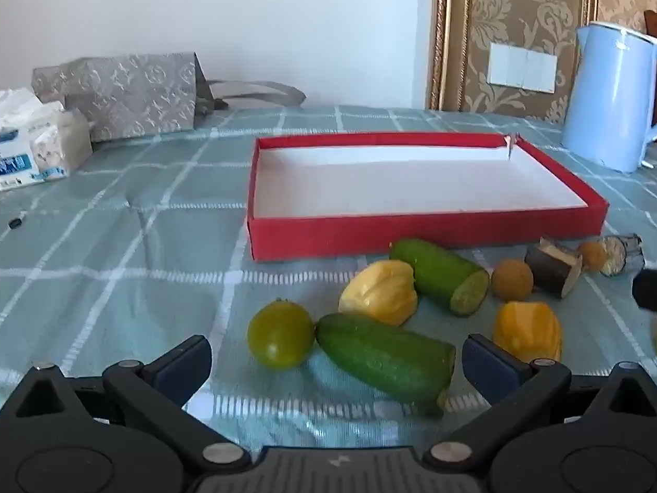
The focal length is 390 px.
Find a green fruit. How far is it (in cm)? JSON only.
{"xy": [279, 332], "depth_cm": 18.1}
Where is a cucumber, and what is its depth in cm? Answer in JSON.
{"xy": [456, 283], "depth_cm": 21.7}
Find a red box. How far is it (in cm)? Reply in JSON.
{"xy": [326, 196], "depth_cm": 35.5}
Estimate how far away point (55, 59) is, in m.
0.681
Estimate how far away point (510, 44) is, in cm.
68.8
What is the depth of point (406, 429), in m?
0.163
